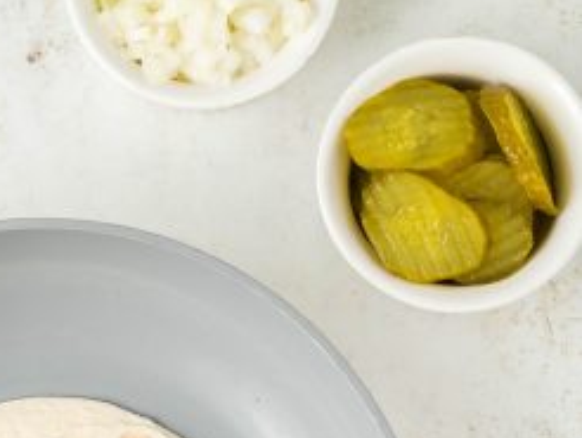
From the lens, the surface at (x=126, y=192) is about 0.979 m away.
As the crow flies, the pickle slice at (x=417, y=129) to the surface at (x=1, y=252) is 0.161 m.
The depth of the pickle slice at (x=417, y=129) is 0.900 m.
The surface at (x=204, y=88) and the surface at (x=509, y=394) sit about 0.171 m from each other.
The z-distance from the camera to the surface at (x=509, y=394) is 0.964 m.
